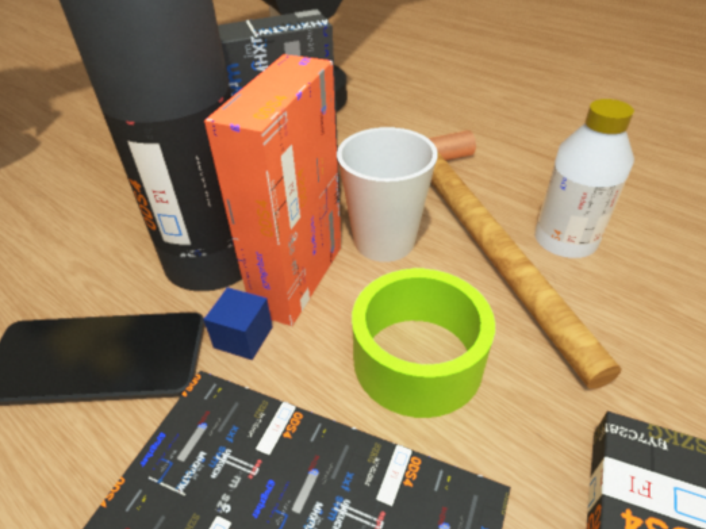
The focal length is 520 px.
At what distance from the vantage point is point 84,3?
0.28 meters

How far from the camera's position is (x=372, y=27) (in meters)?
0.86

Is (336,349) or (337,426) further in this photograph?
(336,349)

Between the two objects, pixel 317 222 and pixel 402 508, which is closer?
pixel 402 508

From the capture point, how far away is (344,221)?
19.57 inches

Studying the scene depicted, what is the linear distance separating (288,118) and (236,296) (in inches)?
5.48

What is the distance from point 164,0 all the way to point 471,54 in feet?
1.91

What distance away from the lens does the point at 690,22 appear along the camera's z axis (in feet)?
2.76

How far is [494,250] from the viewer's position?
433 millimetres

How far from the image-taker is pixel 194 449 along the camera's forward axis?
12.56 inches

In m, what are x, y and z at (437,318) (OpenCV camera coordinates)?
(0.064, 0.041, 0.396)

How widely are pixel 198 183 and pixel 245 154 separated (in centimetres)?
7.7

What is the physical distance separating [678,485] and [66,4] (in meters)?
0.43

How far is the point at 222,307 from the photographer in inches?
14.69

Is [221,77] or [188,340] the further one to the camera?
[188,340]

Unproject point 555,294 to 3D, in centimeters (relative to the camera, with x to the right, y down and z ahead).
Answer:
(15.0, 2.2, 38.9)

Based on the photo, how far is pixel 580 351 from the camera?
0.35 m

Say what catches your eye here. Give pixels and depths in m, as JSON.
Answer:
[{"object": "bottle", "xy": [586, 181], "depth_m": 0.403}, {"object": "cup", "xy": [386, 200], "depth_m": 0.398}]
